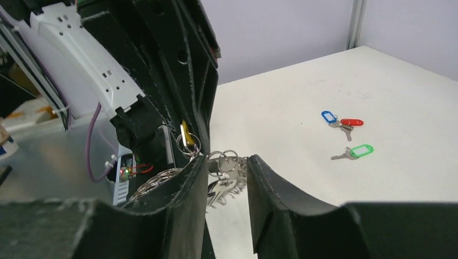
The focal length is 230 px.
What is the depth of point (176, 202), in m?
0.074
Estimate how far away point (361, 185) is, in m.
0.401
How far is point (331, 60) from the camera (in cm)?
78.0
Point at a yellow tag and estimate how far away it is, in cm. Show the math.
Pixel: (186, 136)
Edges: (181, 124), (191, 145)
Apparent size = √((191 − 181)² + (145 − 124)²) = 23 px
Real size ≈ 1.8 cm
Distance = focal length × real size ÷ apparent size = 230 × 1.8 ÷ 23 = 18.0 cm
